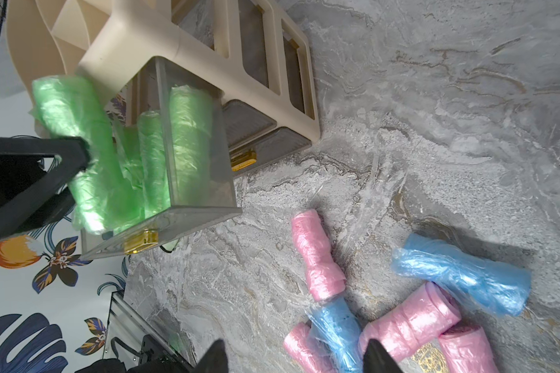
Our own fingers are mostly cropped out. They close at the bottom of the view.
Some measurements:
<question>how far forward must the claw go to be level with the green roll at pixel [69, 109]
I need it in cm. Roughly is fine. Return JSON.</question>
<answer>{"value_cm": 15}</answer>
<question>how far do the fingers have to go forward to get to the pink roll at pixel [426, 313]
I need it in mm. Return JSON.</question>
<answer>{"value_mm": 112}</answer>
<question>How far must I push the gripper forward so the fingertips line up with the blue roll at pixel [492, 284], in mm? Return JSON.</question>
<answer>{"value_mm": 105}</answer>
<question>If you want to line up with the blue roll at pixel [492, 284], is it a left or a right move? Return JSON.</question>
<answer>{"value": "right"}</answer>
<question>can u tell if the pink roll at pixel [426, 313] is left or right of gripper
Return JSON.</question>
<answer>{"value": "right"}</answer>
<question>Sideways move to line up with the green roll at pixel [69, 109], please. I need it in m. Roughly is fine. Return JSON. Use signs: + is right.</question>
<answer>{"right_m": -0.18}</answer>
